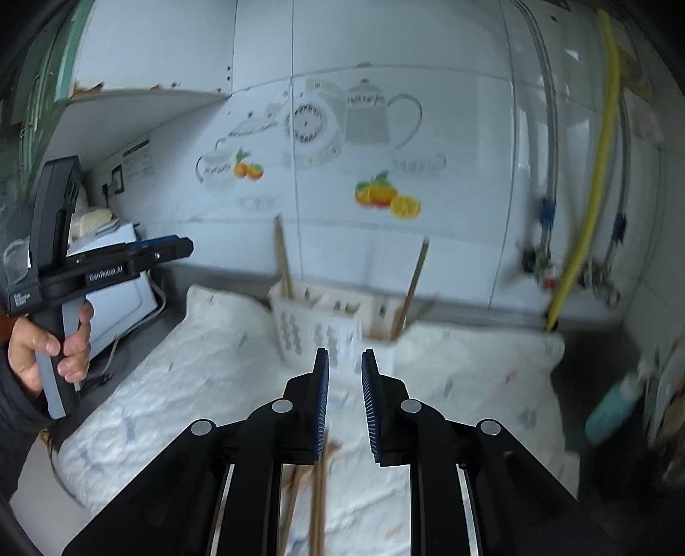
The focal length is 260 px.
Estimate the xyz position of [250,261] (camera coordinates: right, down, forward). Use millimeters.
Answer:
(-183, -58, 504)

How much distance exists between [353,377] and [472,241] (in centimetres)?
26.7

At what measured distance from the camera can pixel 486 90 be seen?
237 mm

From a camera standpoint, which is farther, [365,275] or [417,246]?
[365,275]

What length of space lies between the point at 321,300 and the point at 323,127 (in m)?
0.266

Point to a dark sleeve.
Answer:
[13,402]

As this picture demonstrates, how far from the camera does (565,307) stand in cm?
32.6

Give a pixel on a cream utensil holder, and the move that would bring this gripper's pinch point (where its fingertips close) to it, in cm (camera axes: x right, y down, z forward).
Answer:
[317, 329], offset (-3.4, 1.6, 22.7)

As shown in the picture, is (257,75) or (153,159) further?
(153,159)

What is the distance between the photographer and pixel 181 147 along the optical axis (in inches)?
16.62

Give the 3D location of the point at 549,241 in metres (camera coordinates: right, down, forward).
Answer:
(0.285, -0.068, 0.274)

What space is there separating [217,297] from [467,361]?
513 millimetres

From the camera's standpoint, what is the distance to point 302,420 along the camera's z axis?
7.1 cm

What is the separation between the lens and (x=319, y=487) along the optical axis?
0.805ft

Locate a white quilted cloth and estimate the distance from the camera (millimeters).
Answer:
[206,385], 388 millimeters

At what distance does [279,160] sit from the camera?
1.263 feet

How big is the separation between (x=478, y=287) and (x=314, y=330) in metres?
0.263

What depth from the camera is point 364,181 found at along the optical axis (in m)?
0.363

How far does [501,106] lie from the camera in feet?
0.794

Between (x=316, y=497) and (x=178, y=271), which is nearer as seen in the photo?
(x=316, y=497)
